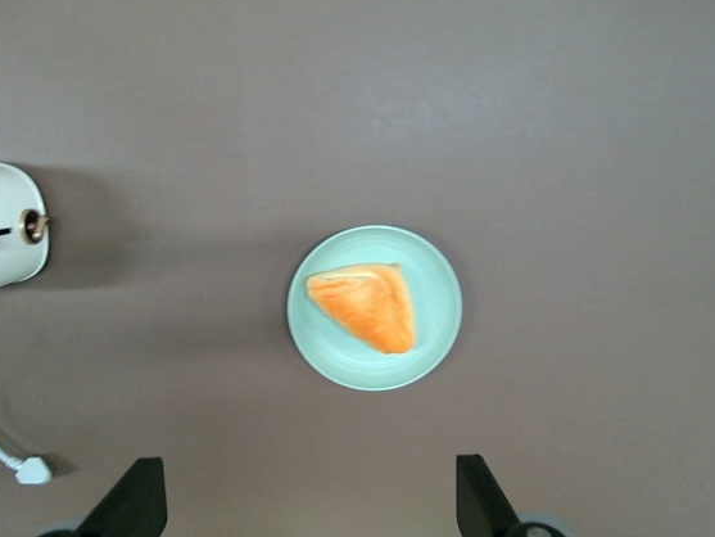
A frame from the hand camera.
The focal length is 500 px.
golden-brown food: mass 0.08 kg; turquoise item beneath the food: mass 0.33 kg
[request] I'm checking: the plate seen at (431, 346) further than 1 meter from the camera? Reply YES or NO.
[reply] NO
[request] Please determine how far apart the point at (437, 452) and the plate seen at (431, 346) are. No need to be exact.
[reply] 0.15 meters
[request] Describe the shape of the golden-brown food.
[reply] roughly triangular
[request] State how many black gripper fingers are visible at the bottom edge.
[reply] There are two black gripper fingers.
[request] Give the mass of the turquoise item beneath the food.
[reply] 0.33 kg
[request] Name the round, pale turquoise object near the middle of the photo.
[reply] a plate
